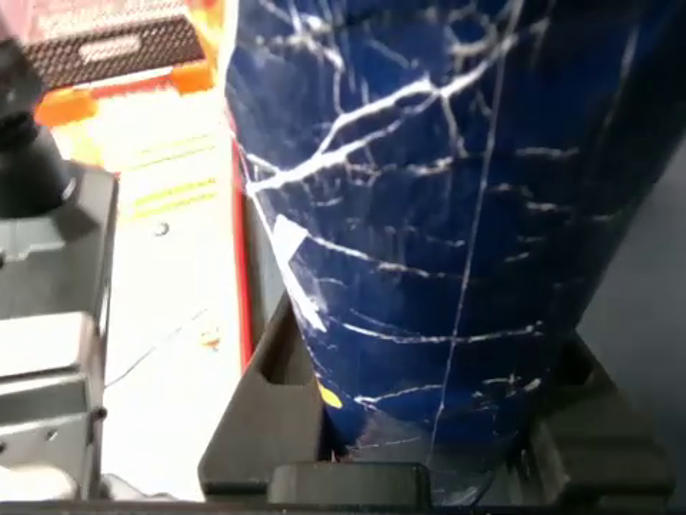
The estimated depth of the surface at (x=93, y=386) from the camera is 37.6 cm.
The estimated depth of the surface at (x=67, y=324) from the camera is 38.8 cm.
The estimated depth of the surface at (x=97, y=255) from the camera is 45.0 cm.
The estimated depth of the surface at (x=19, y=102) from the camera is 40.2 cm.
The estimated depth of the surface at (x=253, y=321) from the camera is 23.2 cm.
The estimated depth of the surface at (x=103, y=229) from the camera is 47.1 cm.
